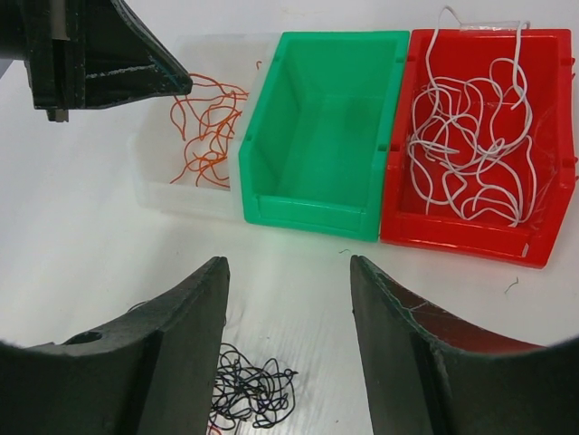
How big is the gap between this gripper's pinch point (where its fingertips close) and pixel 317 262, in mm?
207

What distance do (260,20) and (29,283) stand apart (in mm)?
423

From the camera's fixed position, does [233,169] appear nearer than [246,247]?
Yes

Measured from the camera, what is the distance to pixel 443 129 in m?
0.35

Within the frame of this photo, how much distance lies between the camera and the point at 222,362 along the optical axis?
0.34m

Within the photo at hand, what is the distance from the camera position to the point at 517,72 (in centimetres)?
30.9

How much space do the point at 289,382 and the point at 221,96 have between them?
12.81 inches

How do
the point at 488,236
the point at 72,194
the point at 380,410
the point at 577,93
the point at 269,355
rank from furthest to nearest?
the point at 72,194 → the point at 577,93 → the point at 269,355 → the point at 488,236 → the point at 380,410

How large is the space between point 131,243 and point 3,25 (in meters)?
0.26

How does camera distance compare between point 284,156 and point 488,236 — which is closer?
point 488,236

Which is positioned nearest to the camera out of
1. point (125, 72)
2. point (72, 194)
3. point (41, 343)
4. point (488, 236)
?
point (125, 72)

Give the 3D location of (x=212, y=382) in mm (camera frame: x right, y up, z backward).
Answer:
(-23, -50, -117)

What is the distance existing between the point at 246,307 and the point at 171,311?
0.879 feet

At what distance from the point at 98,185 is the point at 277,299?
0.881ft

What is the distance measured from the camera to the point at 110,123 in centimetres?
50.4

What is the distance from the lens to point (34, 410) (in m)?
0.04

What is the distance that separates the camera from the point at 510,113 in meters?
0.32

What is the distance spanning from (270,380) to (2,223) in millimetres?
392

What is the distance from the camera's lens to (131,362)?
6.1 cm

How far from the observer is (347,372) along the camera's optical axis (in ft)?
1.01

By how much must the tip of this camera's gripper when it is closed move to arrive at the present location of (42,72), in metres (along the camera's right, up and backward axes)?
(-0.127, 0.092, -0.052)

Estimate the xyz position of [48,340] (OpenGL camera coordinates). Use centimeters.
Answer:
(-24.2, -12.3, -39.0)

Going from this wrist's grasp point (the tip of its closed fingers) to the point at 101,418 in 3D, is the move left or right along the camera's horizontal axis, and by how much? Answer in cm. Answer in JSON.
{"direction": "left", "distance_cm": 2.7}

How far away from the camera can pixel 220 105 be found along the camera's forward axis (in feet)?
1.50

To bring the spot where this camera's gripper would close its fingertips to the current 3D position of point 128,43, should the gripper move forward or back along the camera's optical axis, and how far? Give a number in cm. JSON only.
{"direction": "forward", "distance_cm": 8.2}

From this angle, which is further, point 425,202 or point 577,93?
point 577,93

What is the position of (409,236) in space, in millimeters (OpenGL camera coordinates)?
(94, -15, -305)
